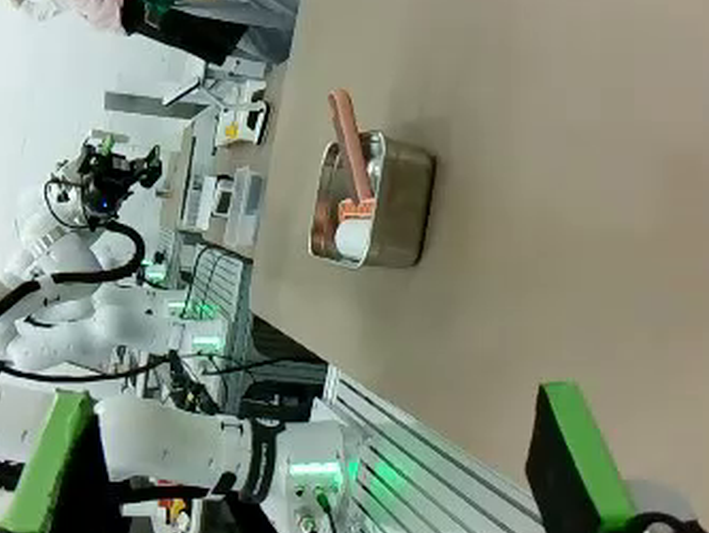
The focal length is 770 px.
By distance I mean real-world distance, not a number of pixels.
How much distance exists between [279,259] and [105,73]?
3.84 meters

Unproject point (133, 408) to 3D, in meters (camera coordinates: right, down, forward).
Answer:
(-0.311, 0.203, 1.049)

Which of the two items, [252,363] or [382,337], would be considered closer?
[382,337]

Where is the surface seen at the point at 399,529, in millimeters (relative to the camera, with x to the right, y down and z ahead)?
(59, 343, 966)

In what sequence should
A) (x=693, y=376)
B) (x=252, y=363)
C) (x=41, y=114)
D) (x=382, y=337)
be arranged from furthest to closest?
(x=41, y=114) > (x=252, y=363) > (x=382, y=337) > (x=693, y=376)

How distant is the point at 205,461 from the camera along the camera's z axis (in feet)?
3.57

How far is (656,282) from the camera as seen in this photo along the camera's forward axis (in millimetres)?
405

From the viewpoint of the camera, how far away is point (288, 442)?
1.14 metres

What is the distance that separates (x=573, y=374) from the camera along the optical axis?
463mm

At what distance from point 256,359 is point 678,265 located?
71.35 inches

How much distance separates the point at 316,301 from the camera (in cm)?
97.1

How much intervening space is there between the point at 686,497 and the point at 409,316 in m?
0.38

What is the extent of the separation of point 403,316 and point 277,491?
0.53m

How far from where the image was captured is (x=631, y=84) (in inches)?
17.59

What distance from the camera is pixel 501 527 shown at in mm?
755

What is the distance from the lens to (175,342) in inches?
93.53

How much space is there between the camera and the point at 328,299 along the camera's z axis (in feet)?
3.04

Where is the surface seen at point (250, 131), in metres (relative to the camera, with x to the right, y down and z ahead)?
(-0.354, -0.458, 2.574)

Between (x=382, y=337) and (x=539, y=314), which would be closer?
(x=539, y=314)

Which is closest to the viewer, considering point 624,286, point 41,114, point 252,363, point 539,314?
point 624,286

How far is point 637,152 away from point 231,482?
0.86 metres

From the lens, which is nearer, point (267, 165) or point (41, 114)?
point (267, 165)

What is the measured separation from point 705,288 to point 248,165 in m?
2.35
